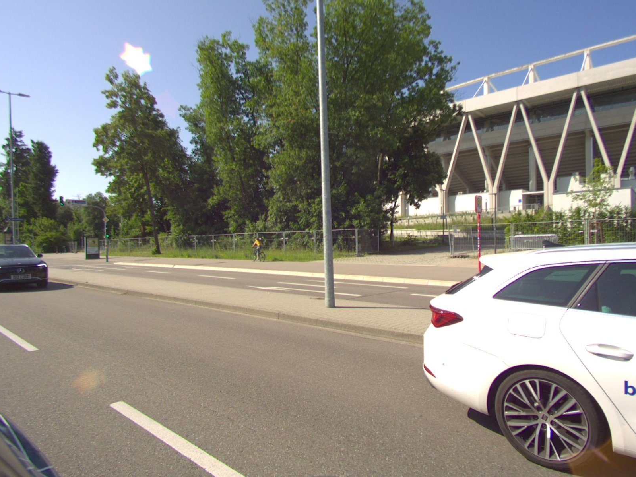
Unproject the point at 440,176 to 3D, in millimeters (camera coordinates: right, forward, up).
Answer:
(13369, 42971, 6611)

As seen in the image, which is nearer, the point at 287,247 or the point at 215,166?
the point at 287,247

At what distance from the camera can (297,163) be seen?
31.8 meters

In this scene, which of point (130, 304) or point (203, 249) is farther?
point (203, 249)

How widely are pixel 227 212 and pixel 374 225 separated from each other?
19879 mm

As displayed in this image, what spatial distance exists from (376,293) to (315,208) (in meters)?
21.1

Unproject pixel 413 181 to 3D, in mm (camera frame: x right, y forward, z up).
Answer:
(10138, 41715, 5903)

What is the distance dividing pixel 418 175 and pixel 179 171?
28.0 m

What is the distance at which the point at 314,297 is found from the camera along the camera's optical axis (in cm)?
1020

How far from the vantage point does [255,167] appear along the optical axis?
1534 inches

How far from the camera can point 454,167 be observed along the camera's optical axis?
68.8 metres

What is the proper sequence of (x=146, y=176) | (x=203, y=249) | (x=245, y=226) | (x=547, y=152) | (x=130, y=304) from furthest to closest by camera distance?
(x=547, y=152) → (x=146, y=176) → (x=245, y=226) → (x=203, y=249) → (x=130, y=304)

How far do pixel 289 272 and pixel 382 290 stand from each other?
305 inches

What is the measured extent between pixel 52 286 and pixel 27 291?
2.06 metres

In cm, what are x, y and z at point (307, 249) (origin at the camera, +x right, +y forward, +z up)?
(-94, 3468, -95)

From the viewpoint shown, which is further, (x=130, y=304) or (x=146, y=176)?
(x=146, y=176)

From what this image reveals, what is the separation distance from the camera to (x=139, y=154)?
44.6m

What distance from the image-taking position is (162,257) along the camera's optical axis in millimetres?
40890

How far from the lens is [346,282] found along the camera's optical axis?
16.1m

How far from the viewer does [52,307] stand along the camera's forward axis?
1004 cm

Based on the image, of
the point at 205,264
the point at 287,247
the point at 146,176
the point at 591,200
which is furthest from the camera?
the point at 146,176

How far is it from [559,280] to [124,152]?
4698 cm

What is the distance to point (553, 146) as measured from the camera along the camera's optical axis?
66865 millimetres
